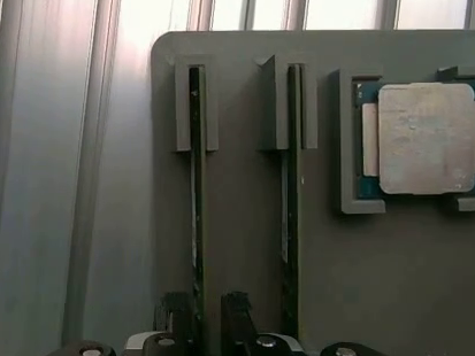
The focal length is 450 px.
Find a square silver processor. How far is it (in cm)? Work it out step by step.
Position in the image: (431, 122)
Opposite edges: (423, 83), (423, 194)
Size in pixels = 194 - 83 = 111 px
Actual size ≈ 4.3 cm
Distance = focal length · actual size / size in pixels = 450 · 4.3 / 111 = 17.4 cm
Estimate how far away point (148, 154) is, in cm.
19.1
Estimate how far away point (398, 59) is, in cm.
18.7
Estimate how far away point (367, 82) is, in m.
0.177
